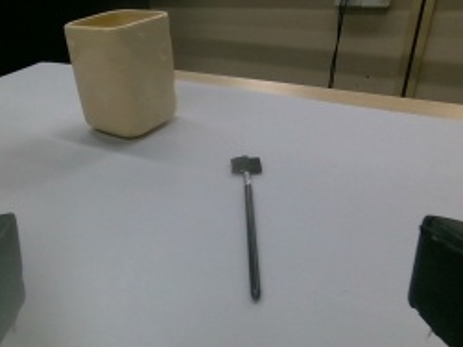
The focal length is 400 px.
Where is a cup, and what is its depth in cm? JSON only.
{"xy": [117, 39], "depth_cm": 35.2}
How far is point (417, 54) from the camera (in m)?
1.298
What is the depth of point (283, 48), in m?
1.497
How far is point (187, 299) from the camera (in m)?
0.227
